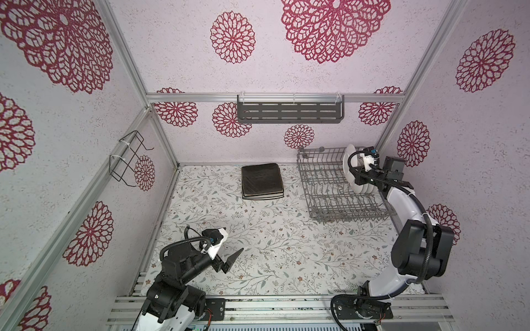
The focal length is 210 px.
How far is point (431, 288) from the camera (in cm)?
83.9
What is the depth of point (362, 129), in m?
1.115
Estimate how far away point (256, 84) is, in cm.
91.8
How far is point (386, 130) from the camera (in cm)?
107.8
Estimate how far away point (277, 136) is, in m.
1.138
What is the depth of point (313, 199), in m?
1.072
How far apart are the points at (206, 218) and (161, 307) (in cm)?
53.0
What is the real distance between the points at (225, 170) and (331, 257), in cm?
72.5
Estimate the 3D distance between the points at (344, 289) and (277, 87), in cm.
89.4
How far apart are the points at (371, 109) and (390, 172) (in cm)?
47.2
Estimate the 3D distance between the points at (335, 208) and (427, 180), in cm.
39.1
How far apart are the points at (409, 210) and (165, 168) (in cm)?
114.7
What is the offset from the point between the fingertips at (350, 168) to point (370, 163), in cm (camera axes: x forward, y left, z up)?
-11.8, -2.5, 1.3
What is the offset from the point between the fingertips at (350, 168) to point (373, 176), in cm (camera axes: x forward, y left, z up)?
-13.3, -2.9, -3.9
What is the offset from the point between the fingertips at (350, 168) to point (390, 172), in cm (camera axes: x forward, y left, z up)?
-20.5, -5.0, -2.9
